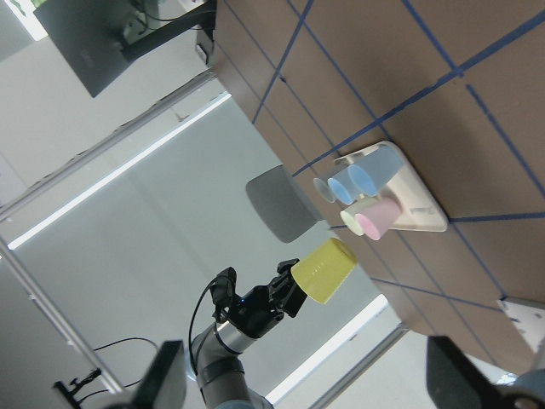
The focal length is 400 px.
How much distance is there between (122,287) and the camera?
2417mm

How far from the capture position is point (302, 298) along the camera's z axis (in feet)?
2.32

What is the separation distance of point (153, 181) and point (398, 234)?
184.8 centimetres

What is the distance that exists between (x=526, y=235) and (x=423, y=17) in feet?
1.21

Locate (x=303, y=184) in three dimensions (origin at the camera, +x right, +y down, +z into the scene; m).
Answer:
(0.104, -0.071, 1.404)

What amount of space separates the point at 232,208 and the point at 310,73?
177.4 cm

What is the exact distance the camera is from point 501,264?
724mm

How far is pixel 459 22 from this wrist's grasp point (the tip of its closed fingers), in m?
0.47

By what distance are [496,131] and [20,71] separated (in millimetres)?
2688

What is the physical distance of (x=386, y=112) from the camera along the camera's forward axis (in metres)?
0.71

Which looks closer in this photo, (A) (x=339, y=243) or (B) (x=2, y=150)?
(A) (x=339, y=243)

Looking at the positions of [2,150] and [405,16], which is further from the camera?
[2,150]

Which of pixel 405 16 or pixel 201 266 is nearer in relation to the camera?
pixel 405 16

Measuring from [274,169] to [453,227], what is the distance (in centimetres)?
151.0

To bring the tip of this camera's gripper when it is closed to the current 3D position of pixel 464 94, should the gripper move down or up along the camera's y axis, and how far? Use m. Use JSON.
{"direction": "up", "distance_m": 0.208}

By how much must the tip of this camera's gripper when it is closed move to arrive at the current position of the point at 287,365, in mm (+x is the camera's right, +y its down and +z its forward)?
(70, 949, 2325)

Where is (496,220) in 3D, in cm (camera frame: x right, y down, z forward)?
(36.8, 2.6, 65.3)

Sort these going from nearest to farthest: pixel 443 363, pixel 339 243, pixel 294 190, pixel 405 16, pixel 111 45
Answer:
pixel 443 363 → pixel 405 16 → pixel 339 243 → pixel 111 45 → pixel 294 190

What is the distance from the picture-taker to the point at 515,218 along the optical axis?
61.3 centimetres

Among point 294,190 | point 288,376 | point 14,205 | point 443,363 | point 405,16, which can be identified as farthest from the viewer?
point 288,376

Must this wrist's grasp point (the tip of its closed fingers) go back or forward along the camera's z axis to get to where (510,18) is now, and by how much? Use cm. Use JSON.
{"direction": "forward", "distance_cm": 25.7}

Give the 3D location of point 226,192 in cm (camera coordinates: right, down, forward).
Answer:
(-31.2, -7.5, 256.4)

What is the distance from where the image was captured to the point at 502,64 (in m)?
0.46

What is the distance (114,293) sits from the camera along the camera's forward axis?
2.41m

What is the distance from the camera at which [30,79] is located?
7.802 ft

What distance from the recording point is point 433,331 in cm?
125.9

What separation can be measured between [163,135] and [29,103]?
0.79 metres
